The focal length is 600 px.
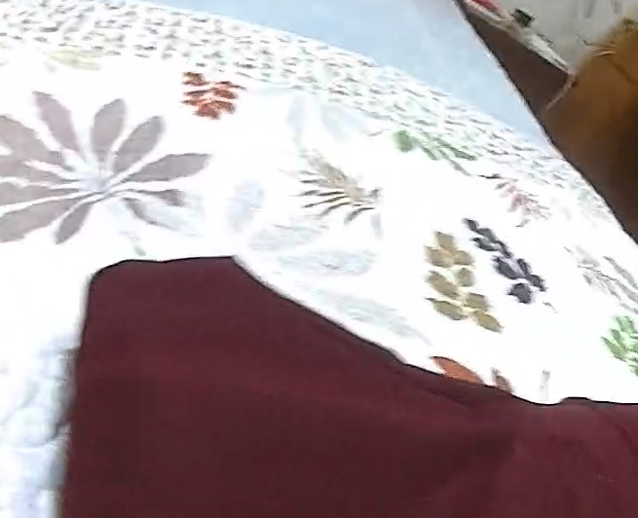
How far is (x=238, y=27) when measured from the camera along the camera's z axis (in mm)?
627

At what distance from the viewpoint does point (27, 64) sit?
42.0cm

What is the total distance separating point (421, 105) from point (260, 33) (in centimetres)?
19.7

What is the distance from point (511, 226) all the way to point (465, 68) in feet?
1.707

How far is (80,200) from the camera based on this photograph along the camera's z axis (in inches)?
12.55

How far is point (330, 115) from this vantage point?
0.524 metres

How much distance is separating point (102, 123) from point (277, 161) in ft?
0.419

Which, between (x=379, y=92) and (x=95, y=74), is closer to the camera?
(x=95, y=74)

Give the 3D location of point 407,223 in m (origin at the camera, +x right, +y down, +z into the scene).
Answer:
(0.063, -0.026, 0.432)

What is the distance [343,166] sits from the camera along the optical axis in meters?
0.455

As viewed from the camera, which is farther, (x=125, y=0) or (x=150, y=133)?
(x=125, y=0)

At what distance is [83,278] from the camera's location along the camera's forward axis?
27.5 cm

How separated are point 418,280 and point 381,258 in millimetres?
28

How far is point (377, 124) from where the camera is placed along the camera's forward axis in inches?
21.73

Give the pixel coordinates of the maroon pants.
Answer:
(386, 500)

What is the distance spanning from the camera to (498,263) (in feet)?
1.470

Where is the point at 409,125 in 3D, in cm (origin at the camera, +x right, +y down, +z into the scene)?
(8.3, -13.6, 58.7)

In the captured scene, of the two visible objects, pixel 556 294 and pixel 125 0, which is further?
pixel 125 0
